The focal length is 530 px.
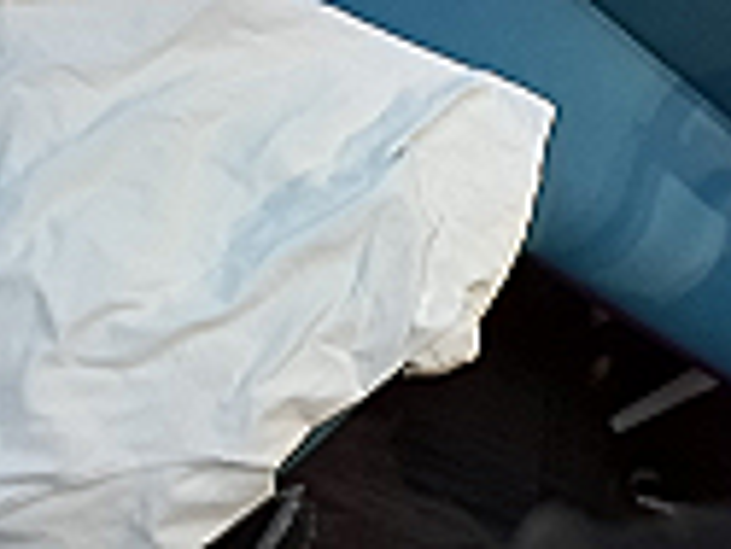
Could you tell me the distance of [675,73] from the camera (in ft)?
3.118

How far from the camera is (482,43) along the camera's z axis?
700 mm

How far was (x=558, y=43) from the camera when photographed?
79.9 centimetres

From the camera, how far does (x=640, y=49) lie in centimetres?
93.3
